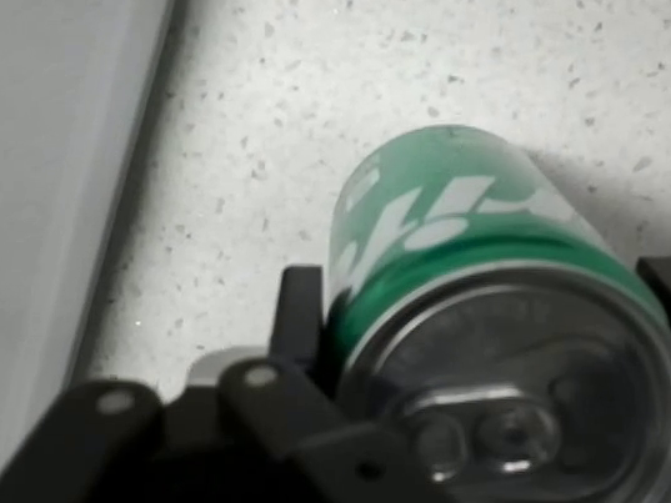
Prompt: What's the difference between how far the spot at pixel (256, 272) is and how far the can at (462, 195) is from the camera in cm? A rough figure will do. Leave out the unit.
Response: 11

Prompt: Which has the lower depth value, the spot at pixel (469, 241) or the spot at pixel (169, 449)?
Response: spot at pixel (169, 449)

Prompt: The spot at pixel (514, 335) or the spot at pixel (181, 116): which one is nearer the camera?
Response: spot at pixel (514, 335)

Prompt: Measure how far the can at (462, 195) and the spot at pixel (469, 241) are from each other. Use cm. A rough figure will do. Leave out the unit.
Response: 2

Prompt: Find the depth of the spot at pixel (128, 236). Use cm. A rough figure will do. Leave out the unit.
Response: 27

Prompt: how far away is the spot at pixel (39, 277) from the camera in this shot
Use cm. A rough figure will do. Leave out the unit.
Response: 28

